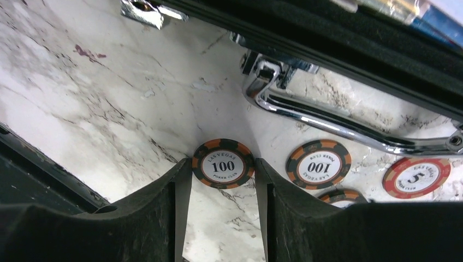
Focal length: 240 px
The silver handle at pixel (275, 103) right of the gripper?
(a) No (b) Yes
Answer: (b) Yes
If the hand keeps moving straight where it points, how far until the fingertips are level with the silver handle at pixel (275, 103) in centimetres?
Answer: 0.6 centimetres
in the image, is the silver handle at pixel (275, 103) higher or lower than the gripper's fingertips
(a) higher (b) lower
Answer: (a) higher
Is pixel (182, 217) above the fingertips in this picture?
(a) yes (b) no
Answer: (b) no
